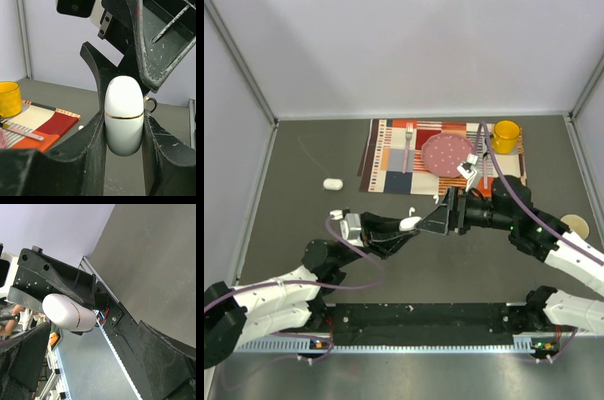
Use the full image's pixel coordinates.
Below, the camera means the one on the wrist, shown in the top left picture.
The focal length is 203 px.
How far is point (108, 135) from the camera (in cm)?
11.3
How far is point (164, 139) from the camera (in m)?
0.09
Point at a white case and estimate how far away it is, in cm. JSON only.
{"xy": [124, 114], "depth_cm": 10.6}
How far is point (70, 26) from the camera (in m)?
0.81
